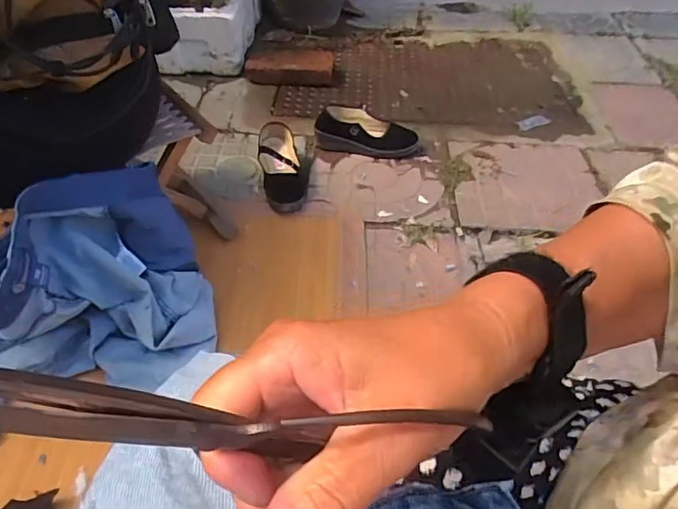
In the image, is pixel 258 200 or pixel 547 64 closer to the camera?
pixel 258 200

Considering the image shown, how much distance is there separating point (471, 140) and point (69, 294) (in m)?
0.946

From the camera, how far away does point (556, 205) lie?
1122 millimetres

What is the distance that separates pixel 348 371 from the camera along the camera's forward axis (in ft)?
0.636

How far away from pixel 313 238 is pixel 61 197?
493 millimetres

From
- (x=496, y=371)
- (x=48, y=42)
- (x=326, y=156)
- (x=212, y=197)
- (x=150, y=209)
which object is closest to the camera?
(x=496, y=371)

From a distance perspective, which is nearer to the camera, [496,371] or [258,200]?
[496,371]

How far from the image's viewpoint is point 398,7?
1.860 meters

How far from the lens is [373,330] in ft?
0.669

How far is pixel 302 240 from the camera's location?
1043 mm

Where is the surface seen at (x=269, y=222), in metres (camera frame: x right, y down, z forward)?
(-0.142, -0.064, 1.056)

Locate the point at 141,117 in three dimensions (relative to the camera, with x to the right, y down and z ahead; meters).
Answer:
(-0.296, -0.205, 0.765)

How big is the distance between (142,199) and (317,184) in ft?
1.612

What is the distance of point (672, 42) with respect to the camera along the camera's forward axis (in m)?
1.679

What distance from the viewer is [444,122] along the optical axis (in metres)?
1.343

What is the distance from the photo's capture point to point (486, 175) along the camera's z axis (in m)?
1.191

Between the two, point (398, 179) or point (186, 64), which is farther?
point (186, 64)

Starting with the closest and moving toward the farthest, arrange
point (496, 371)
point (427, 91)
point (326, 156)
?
1. point (496, 371)
2. point (326, 156)
3. point (427, 91)

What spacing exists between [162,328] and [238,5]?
3.154 feet

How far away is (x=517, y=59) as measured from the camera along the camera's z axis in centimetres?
158.3

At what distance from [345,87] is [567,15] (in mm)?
816

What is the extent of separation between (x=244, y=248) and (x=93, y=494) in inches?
27.48

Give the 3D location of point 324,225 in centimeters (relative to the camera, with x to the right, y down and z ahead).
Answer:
(-3.4, -6.0, 107.1)
